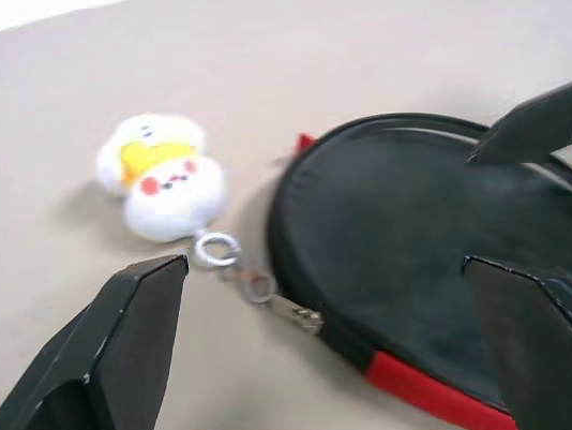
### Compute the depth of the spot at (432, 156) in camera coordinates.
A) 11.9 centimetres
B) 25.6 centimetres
B

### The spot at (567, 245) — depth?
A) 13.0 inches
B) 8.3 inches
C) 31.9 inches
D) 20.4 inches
B

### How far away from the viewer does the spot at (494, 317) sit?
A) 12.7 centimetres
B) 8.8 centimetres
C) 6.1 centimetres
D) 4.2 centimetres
B

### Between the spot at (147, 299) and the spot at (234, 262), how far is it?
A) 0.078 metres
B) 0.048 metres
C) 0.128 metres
C

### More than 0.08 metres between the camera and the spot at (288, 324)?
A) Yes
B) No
A

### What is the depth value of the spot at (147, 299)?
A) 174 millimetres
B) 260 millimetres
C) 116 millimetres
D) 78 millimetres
D

